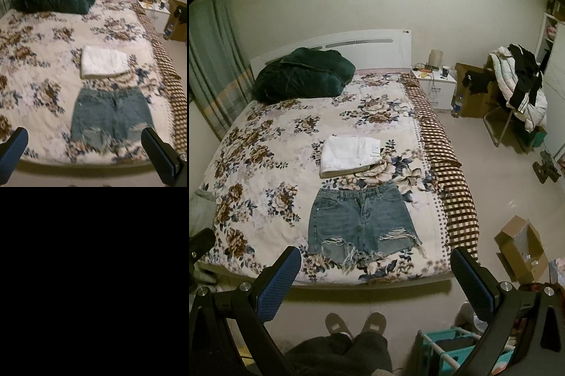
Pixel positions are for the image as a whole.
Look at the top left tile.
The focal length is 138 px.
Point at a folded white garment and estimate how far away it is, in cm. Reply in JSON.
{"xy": [104, 62], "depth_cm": 90.2}
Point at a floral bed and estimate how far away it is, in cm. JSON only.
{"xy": [29, 61], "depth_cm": 97.4}
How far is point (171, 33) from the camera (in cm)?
171.5
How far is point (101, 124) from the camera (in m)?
0.718
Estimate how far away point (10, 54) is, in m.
1.032
